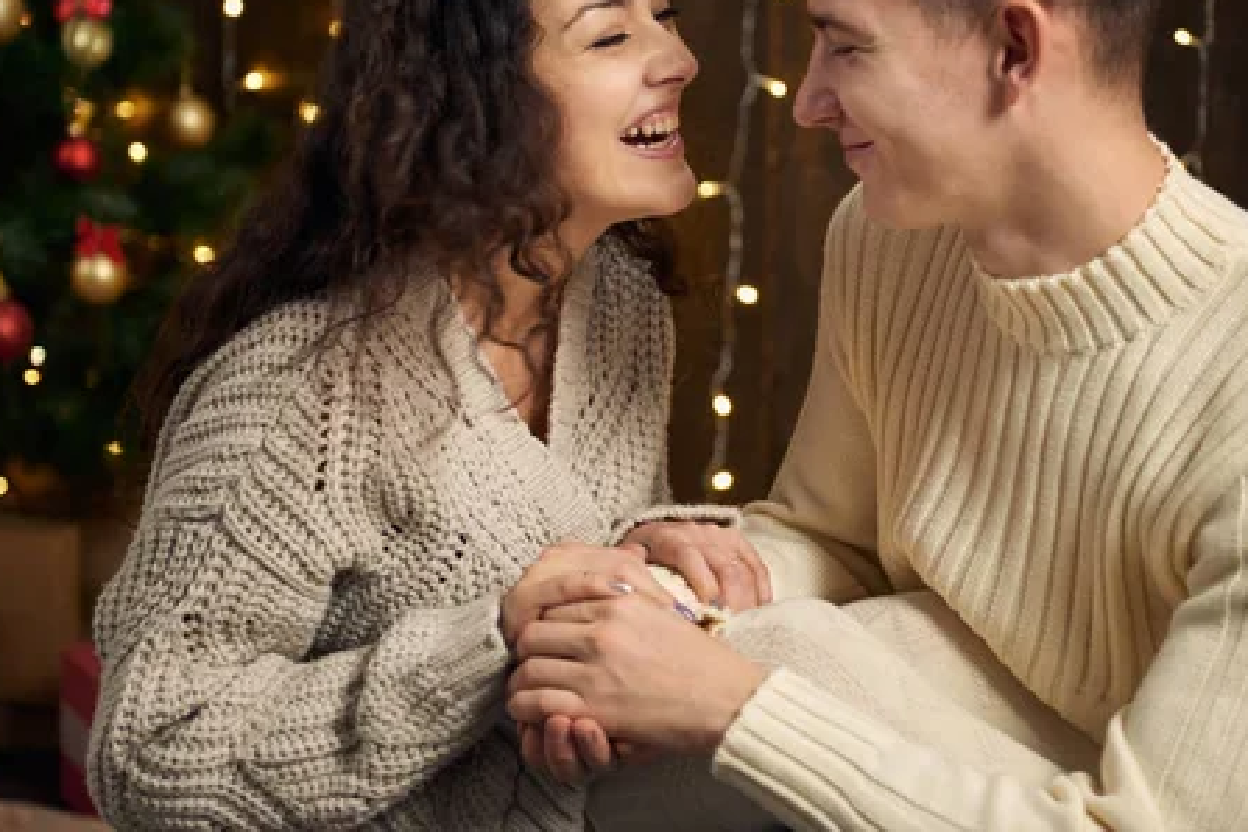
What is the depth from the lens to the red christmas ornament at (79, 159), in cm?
284.6
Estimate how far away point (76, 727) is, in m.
2.898
